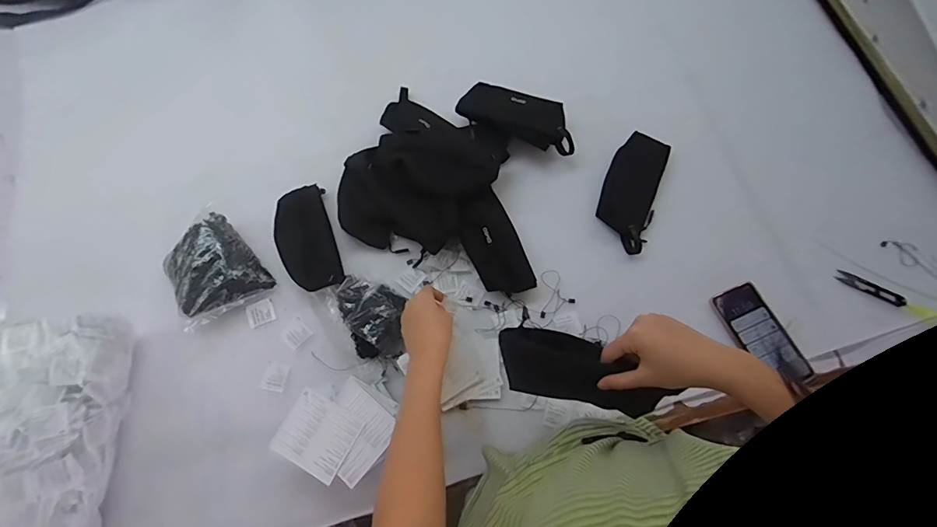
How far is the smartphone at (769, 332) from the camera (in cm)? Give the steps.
Edges: (728, 289), (796, 382)
Physical size across the view ≈ 17.9 cm
Size in the image = √((796 − 728)² + (382 − 289)²) = 115 px
Focal length ≈ 450 px
Distance = focal length × physical size / size in the image = 450 × 17.9 / 115 = 70.0 cm
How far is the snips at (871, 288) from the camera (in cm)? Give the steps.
Edges: (839, 275), (907, 304)
Physical size across the view ≈ 12.0 cm
Size in the image = √((907 − 839)² + (304 − 275)²) = 74 px
Distance = focal length × physical size / size in the image = 450 × 12.0 / 74 = 73.0 cm
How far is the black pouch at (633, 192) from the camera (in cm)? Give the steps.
Edges: (657, 139), (626, 253)
Physical size across the view ≈ 20.5 cm
Size in the image = √((657 − 626)² + (253 − 139)²) = 118 px
Distance = focal length × physical size / size in the image = 450 × 20.5 / 118 = 78.2 cm
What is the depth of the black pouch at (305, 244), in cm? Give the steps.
Edges: (293, 190), (317, 291)
Physical size across the view ≈ 17.4 cm
Size in the image = √((317 − 293)² + (291 − 190)²) = 104 px
Distance = focal length × physical size / size in the image = 450 × 17.4 / 104 = 75.3 cm
